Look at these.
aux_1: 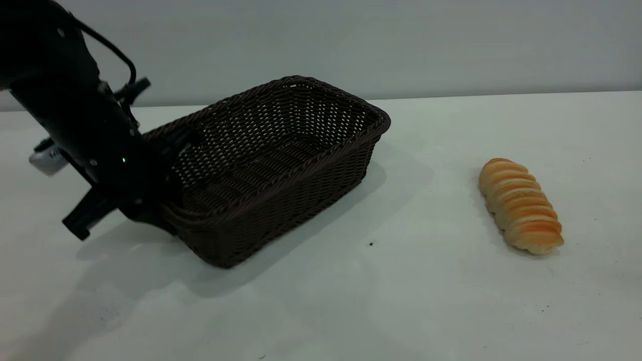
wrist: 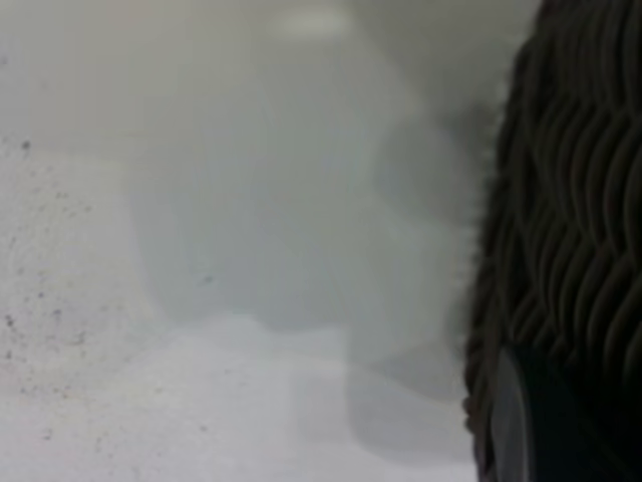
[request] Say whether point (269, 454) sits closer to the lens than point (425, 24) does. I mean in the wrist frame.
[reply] No
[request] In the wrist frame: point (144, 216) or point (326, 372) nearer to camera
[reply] Point (144, 216) is closest.
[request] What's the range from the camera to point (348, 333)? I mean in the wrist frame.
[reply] 18.5 cm or so.
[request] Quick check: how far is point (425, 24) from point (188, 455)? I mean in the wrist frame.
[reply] It comes to 14.0 cm.
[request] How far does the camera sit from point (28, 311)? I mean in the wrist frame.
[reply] 15.8 cm, roughly.
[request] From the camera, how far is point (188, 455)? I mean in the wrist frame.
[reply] Roughly 18.8 cm from the viewpoint.
